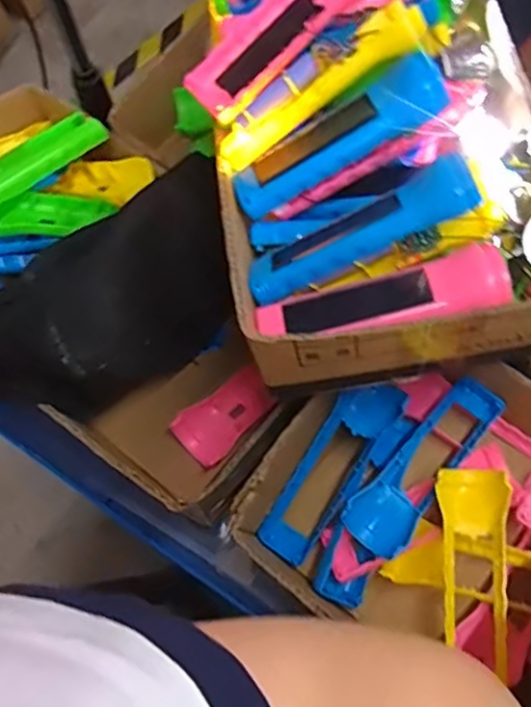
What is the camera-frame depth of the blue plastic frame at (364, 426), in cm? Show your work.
Opposite edges: (386, 383), (274, 554)
Actual size across the view ≈ 16.0 cm
Size in the image = √((386 − 274)² + (554 − 383)²) = 204 px
Focal length ≈ 620 px
Distance from the camera = focal length × actual size ÷ size in the image = 620 × 16.0 ÷ 204 = 48.6 cm
